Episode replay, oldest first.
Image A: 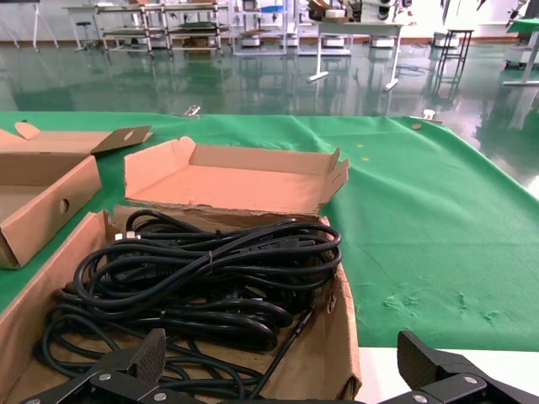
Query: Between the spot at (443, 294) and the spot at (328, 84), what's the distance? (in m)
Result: 3.232 metres
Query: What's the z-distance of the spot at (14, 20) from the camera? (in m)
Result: 4.893 metres
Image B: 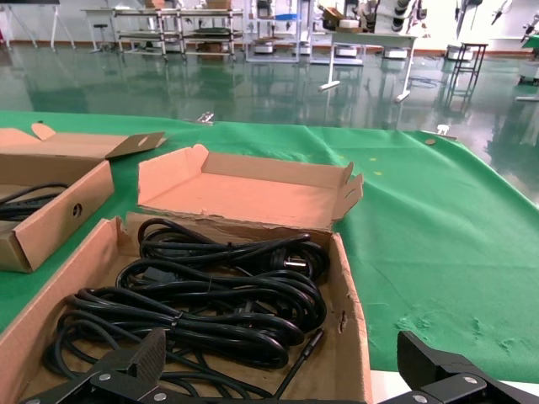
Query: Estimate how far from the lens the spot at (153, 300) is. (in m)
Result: 0.273 metres
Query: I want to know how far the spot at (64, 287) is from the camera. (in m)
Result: 0.275 metres
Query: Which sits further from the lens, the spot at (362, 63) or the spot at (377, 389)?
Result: the spot at (362, 63)
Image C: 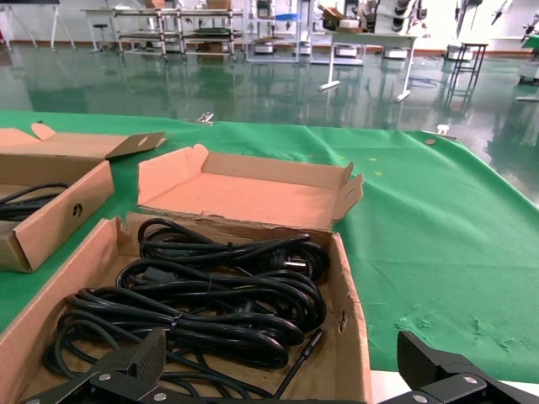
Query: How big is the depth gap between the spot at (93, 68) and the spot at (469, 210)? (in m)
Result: 3.809 metres
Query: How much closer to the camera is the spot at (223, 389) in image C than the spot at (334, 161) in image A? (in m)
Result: 0.242 metres
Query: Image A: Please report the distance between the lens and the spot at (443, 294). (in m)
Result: 0.296 metres
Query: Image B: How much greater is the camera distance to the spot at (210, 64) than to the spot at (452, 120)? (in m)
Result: 1.642 metres
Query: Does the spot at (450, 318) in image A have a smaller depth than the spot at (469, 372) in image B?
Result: no
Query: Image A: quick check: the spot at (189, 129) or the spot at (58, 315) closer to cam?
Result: the spot at (58, 315)
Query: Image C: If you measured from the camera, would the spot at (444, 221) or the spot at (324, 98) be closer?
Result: the spot at (444, 221)
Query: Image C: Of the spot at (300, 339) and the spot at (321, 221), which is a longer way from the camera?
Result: the spot at (321, 221)
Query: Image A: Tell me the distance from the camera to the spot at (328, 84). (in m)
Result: 3.246 metres
